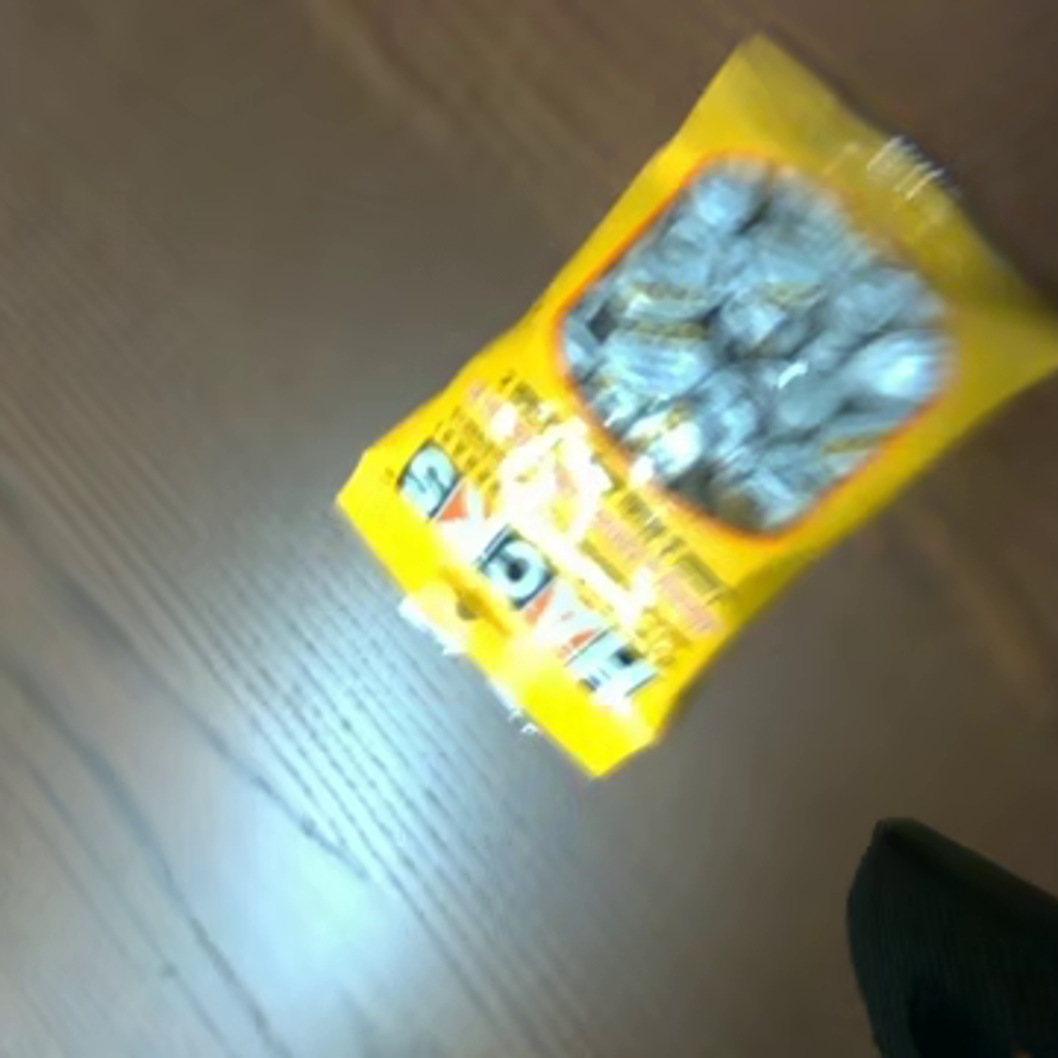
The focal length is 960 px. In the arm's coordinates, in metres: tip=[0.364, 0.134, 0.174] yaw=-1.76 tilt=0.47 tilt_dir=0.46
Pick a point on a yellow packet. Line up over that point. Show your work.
Yellow packet: pixel (786, 324)
Where the gripper would land: (583, 609)
Gap right in the picture ≈ 0.046 m
Gap up in the picture ≈ 0.072 m
Picture right, in the arm's axes = (cos(yaw), sin(yaw)) = (cos(-1.76), sin(-1.76)) = (-0.188, -0.982)
Picture up, in the arm's axes = (-sin(yaw), cos(yaw)) = (0.982, -0.188)
Move = gap right · picture right + gap up · picture up = 0.046 · (-0.188, -0.982) + 0.072 · (0.982, -0.188) = (0.062, -0.059) m
Target = tip + move = (0.364, 0.134) + (0.062, -0.059) = (0.426, 0.075) m
Length of the move = √(0.062² + (-0.059)²) = 0.086 m
Lined up before moving (within 0.02 m)? 0.086 ≥ 0.02, so no
